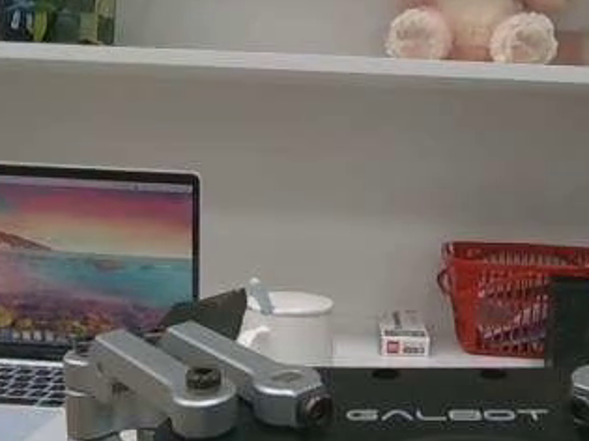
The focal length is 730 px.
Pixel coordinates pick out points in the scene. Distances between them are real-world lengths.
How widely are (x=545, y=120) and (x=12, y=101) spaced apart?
0.77 meters

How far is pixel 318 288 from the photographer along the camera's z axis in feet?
3.52

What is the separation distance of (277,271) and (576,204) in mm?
438

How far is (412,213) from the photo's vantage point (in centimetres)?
104.2

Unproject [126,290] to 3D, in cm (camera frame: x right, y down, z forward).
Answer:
(-16.7, 6.9, 77.8)

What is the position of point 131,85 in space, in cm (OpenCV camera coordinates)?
(-23.4, -19.8, 108.2)

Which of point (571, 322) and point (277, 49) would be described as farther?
point (277, 49)

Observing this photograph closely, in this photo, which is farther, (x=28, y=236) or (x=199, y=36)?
(x=199, y=36)

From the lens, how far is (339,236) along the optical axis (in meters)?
1.06

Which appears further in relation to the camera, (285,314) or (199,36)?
(199,36)

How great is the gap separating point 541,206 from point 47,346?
0.65 meters

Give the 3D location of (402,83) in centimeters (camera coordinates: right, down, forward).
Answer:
(13.8, -17.5, 91.2)

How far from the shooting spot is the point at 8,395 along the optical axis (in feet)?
2.34

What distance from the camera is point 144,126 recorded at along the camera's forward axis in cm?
108.6

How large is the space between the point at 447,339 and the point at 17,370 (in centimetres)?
50.2

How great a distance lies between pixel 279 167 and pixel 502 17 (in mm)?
383

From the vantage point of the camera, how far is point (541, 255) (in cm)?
100.9

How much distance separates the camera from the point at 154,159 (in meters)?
1.09

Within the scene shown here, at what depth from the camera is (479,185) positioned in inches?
40.29

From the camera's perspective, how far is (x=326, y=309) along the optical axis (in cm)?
71.2

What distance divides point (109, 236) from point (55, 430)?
19.8 cm
